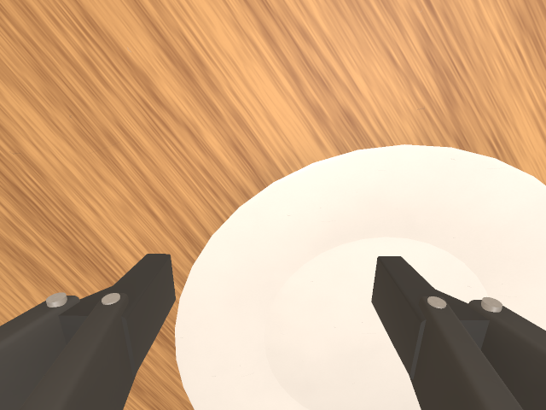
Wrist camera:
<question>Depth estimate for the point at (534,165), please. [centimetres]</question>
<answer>15.9</answer>
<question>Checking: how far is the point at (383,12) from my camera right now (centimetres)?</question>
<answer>14.1</answer>
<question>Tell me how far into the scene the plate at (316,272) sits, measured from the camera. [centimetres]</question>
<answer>17.8</answer>
